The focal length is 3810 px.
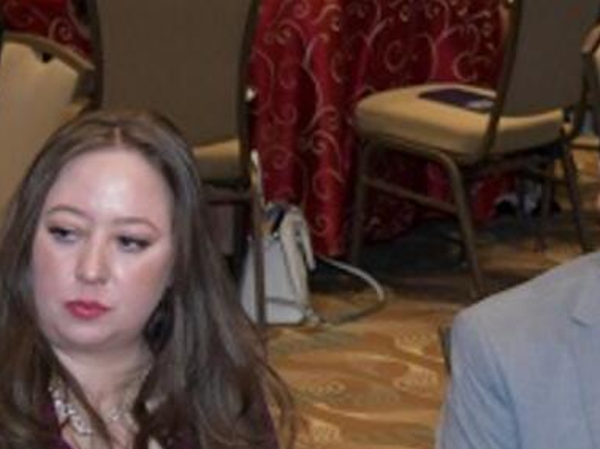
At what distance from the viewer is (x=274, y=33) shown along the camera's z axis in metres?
8.26

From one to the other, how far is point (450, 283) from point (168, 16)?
111 centimetres

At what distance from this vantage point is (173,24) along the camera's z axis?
753cm

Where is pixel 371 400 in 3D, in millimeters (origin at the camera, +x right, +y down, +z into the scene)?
(133, 331, 7214)

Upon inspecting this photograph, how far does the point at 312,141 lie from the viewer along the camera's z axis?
8330 millimetres

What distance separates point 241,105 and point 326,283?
770 mm

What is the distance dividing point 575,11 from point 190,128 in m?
0.89

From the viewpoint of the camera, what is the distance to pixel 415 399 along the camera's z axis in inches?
285

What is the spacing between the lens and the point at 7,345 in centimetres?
339

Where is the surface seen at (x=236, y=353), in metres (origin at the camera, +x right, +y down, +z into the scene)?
(-0.06, 0.12, 3.50)

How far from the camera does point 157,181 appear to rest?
11.2 feet

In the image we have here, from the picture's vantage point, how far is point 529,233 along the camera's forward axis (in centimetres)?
886

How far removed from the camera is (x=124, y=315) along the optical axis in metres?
3.40

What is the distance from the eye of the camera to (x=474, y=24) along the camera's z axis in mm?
8705

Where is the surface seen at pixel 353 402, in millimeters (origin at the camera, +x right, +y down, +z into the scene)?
(101, 333, 7204)

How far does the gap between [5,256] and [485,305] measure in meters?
0.59
